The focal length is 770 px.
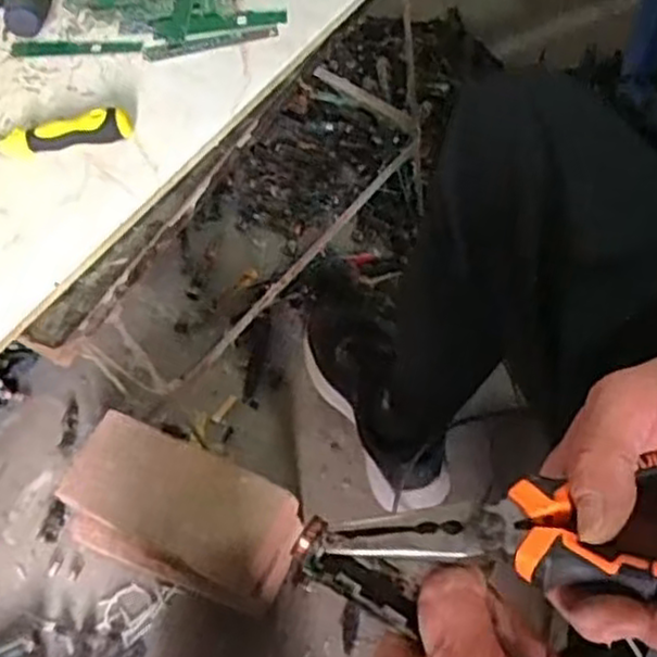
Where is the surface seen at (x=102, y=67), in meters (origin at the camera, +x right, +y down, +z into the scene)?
(-0.158, -0.185, 0.559)

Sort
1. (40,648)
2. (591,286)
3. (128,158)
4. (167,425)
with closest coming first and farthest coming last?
(591,286)
(128,158)
(40,648)
(167,425)

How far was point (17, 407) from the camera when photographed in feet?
3.053

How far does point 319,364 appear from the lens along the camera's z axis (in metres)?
0.870

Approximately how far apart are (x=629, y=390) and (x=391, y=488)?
1.772 ft

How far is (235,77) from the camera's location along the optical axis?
0.540m

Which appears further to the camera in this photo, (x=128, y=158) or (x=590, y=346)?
(x=128, y=158)

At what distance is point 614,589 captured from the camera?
0.847 feet

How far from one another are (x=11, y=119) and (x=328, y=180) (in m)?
0.508

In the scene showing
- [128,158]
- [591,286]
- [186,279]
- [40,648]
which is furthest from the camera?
[186,279]

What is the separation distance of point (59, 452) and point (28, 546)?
0.338 feet

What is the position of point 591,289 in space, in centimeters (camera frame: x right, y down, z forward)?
(15.6, -2.3, 44.4)

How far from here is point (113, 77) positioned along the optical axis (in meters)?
0.549

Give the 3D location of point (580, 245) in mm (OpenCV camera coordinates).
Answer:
(150, -49, 444)

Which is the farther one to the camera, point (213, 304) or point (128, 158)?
point (213, 304)

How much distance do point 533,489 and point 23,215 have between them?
1.223 ft

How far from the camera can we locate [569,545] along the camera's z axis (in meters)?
0.266

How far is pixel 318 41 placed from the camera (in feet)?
1.821

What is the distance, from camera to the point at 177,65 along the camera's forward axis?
54.4cm

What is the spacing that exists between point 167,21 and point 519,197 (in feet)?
0.962

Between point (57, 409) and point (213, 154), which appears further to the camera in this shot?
point (57, 409)

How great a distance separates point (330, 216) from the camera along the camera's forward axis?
99.1cm

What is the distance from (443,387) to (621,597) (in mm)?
470
